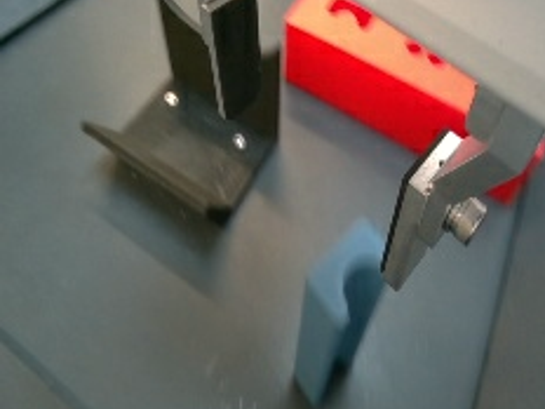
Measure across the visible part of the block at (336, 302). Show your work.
Real span ≈ 10.1 cm
Opposite edges: (301, 386), (370, 226)
Apparent span = √((370 − 301)² + (386 − 226)²) = 174 px
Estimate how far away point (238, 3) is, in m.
0.140
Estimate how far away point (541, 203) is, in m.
0.296
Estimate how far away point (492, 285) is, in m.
0.284
